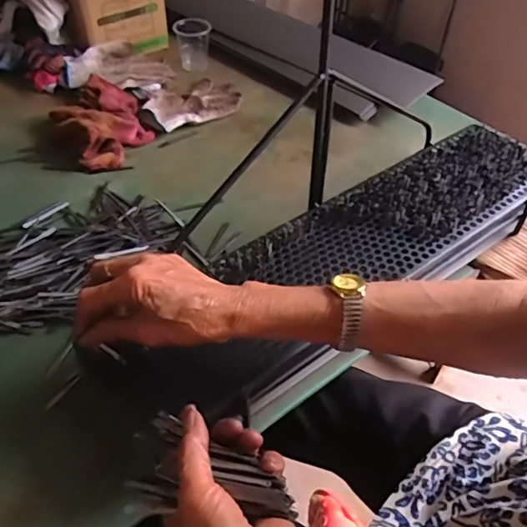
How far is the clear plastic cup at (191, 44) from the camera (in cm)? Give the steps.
Opposite edges: (191, 17), (191, 72)
Actual size ≈ 10.6 cm
Size in pixels = 72 − 17 = 55 px
Focal length ≈ 510 px
Distance from the camera = focal length × actual size ÷ size in pixels = 510 × 10.6 ÷ 55 = 98.3 cm
